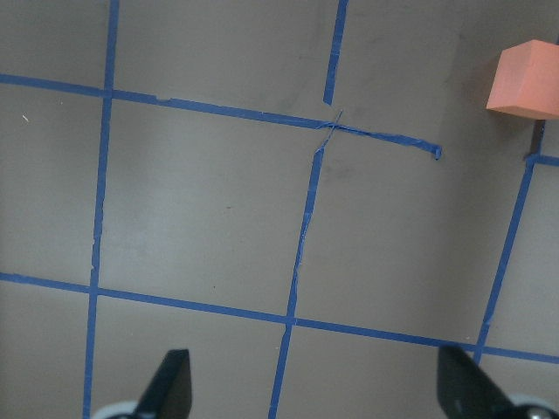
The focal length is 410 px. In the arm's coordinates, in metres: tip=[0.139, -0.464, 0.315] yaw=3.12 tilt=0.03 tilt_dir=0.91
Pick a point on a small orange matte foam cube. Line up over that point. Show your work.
Small orange matte foam cube: at (525, 91)
Where the gripper would land: (299, 224)
Offset right in the picture ~ 0.218 m
Offset up in the picture ~ 0.137 m
Picture right, in the arm's axes = (cos(yaw), sin(yaw)) = (cos(3.12), sin(3.12)) = (-1.000, 0.022)
Picture up, in the arm's axes = (-sin(yaw), cos(yaw)) = (-0.022, -1.000)
Move = offset right * picture right + offset up * picture up = 0.218 * (-1.000, 0.022) + 0.137 * (-0.022, -1.000) = (-0.221, -0.132) m
Goal = tip + move = (0.139, -0.464) + (-0.221, -0.132) = (-0.082, -0.596) m
Distance to move = sqrt((-0.221)**2 + (-0.132)**2) = 0.257 m
Lined up before moving (within 0.02 m)? 0.257 >= 0.02, so no
